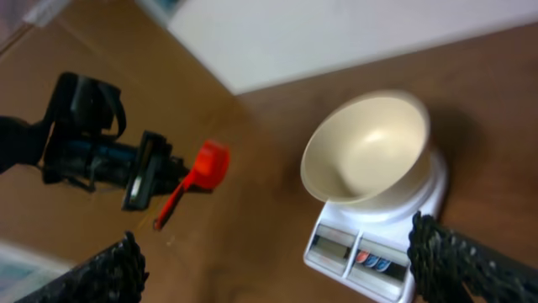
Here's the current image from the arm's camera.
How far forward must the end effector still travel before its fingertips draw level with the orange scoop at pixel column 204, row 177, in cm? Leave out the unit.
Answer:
23.2
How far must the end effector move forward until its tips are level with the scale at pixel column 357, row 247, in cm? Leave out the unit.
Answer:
19.8
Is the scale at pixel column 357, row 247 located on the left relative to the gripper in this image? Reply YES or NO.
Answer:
NO.
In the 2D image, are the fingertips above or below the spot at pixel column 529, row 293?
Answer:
Above.
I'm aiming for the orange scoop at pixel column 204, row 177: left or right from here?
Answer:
left
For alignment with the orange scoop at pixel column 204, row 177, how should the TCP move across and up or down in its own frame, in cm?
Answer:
8.1 to the left, then 10.6 down
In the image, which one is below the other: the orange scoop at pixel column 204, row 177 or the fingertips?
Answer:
The fingertips.
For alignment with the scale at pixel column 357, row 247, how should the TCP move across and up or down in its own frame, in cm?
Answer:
11.7 to the right, then 19.0 down
